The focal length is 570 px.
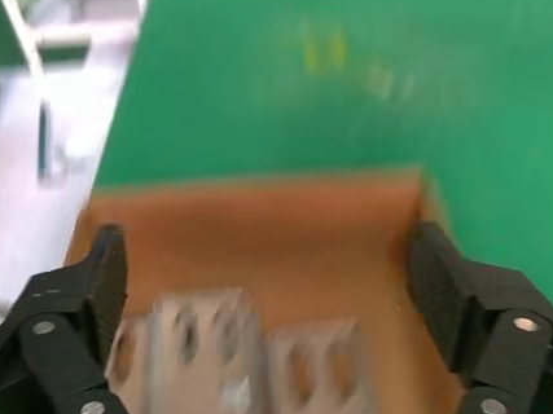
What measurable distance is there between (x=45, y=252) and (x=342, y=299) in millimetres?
307

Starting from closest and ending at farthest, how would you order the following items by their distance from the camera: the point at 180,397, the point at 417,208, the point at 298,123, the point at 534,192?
the point at 180,397, the point at 417,208, the point at 534,192, the point at 298,123

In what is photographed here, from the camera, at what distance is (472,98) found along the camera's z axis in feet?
1.33

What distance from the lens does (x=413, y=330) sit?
291 millimetres

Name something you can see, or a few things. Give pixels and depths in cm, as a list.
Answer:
- box (260, 211): 31.2 cm

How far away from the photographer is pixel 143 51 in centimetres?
47.2

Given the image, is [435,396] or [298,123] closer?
[435,396]

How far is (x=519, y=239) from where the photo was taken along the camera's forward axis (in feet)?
1.07

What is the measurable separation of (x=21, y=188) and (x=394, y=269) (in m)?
0.40

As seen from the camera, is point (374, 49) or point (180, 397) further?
point (374, 49)

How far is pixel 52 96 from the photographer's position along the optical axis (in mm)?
638

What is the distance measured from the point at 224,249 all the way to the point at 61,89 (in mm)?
420

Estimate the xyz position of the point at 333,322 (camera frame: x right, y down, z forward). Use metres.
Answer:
(0.029, 0.060, 0.295)

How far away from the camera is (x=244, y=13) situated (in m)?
0.50

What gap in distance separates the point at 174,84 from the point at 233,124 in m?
0.07

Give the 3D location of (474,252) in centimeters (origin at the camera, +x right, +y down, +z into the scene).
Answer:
(10.8, 2.5, 32.0)

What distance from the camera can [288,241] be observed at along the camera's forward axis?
1.072ft

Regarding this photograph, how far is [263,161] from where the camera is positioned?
0.38 metres
